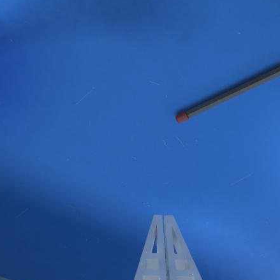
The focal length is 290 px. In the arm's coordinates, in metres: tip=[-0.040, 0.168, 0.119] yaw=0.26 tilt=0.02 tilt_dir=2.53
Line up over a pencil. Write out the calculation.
Pencil: pixel (236, 91)
Going straight down, the gripper lands at: (156, 80)
Gap right in the image ~ 0.070 m
Gap up in the image ~ -0.006 m
Image right, in the arm's axes = (cos(yaw), sin(yaw)) = (cos(0.26), sin(0.26)) = (0.966, 0.257)
Image up, in the arm's axes = (-sin(yaw), cos(yaw)) = (-0.257, 0.966)
Move = gap right * image right + gap up * image up = 0.070 * (0.966, 0.257) + (-0.006) * (-0.257, 0.966) = (0.069, 0.012) m
Target = tip + move = (-0.040, 0.168) + (0.069, 0.012) = (0.029, 0.180) m
Length of the move = sqrt(0.069**2 + 0.012**2) = 0.070 m
Lined up to begin with (within 0.02 m)? 0.070 >= 0.02, so no
